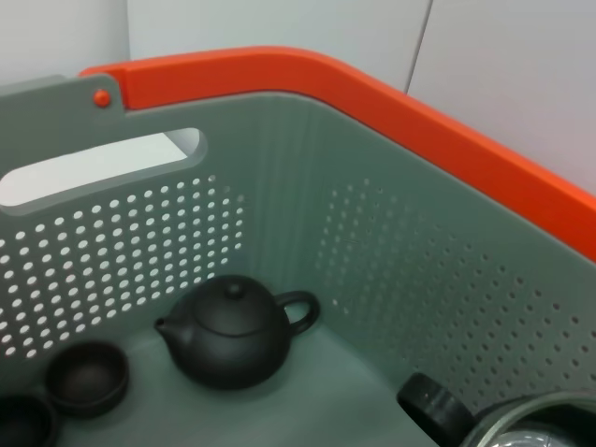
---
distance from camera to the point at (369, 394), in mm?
378 millimeters.
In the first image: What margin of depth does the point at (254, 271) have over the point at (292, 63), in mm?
75 millimeters.
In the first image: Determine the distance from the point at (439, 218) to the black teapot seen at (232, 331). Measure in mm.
140 millimeters.
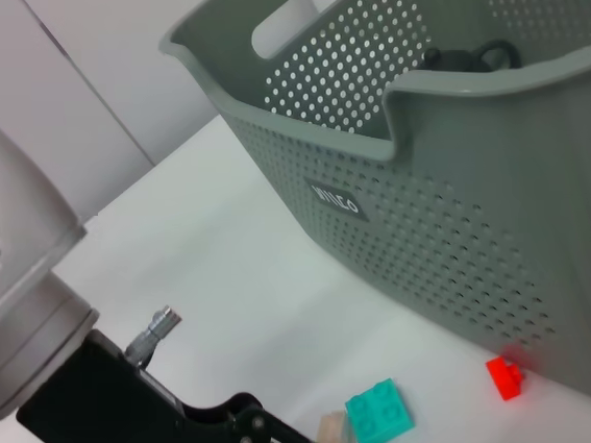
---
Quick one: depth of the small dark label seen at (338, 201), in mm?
354 millimeters.
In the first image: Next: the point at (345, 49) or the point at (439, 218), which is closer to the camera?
The point at (439, 218).
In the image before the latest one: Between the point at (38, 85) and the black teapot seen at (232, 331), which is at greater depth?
The black teapot seen at (232, 331).
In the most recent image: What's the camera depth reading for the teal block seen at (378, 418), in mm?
351 millimeters.
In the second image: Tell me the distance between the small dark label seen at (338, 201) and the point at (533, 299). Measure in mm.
125 millimeters.
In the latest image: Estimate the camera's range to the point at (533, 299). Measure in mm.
264 millimeters.
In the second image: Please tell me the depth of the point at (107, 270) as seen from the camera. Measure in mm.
680 millimeters.
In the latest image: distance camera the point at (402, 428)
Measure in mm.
345 millimeters.
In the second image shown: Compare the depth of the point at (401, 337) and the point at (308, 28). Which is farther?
The point at (308, 28).
